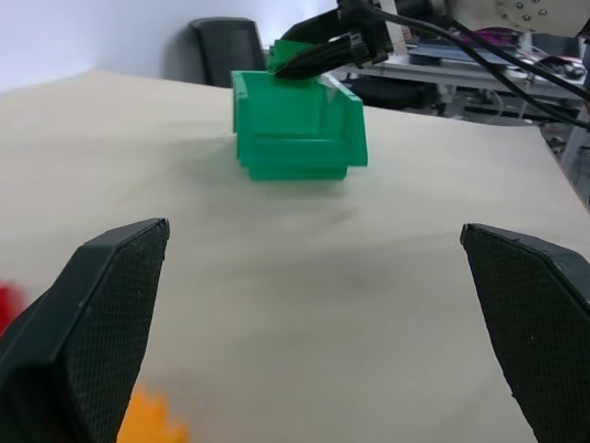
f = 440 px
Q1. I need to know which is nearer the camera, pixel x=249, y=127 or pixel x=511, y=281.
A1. pixel x=511, y=281

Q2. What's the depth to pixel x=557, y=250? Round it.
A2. 3 in

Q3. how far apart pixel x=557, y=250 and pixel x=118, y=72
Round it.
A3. 35 in

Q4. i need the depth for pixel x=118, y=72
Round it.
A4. 33 in

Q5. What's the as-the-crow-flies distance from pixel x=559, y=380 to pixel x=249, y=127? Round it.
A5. 13 in

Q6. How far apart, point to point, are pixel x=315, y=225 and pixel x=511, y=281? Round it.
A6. 10 in

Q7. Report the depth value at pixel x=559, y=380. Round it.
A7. 3 in

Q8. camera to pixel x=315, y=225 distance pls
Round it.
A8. 13 in

